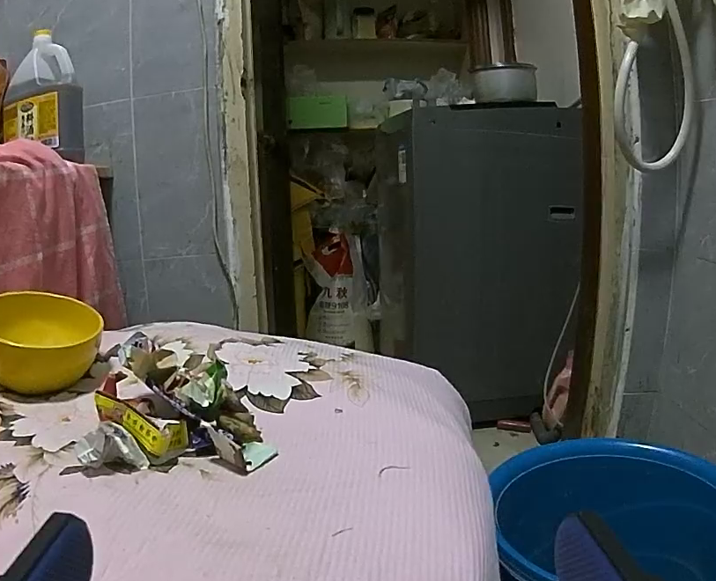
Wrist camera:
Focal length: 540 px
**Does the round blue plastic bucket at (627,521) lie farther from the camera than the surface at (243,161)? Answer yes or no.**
No

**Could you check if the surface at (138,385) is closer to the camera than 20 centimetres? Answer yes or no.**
No

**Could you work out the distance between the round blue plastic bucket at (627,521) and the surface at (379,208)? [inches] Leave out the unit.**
54.0

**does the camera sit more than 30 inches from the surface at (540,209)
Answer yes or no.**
Yes

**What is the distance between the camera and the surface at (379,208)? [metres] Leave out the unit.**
1.751

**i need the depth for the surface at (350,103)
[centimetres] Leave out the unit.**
210.3

